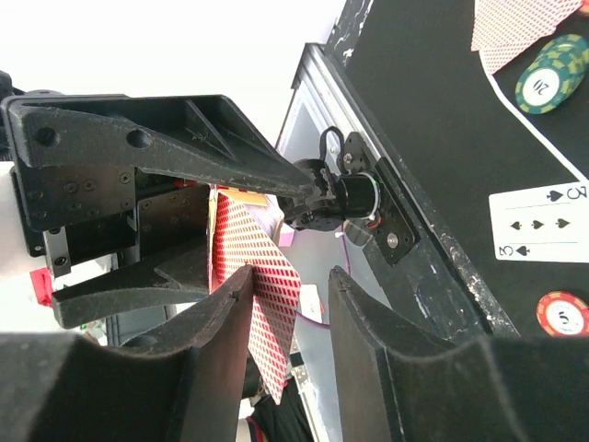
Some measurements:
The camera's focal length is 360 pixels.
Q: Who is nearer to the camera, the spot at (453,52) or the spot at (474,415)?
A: Pretty sure it's the spot at (474,415).
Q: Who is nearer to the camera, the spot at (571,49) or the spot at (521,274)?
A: Pretty sure it's the spot at (571,49).
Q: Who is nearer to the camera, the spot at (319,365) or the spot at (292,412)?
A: Pretty sure it's the spot at (319,365).
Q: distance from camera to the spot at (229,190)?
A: Maybe 16.2 cm.
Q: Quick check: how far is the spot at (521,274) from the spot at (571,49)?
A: I get 18.7 cm.
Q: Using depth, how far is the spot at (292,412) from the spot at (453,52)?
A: It comes to 95.7 cm.
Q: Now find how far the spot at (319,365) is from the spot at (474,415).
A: Around 75.6 cm, point to point.
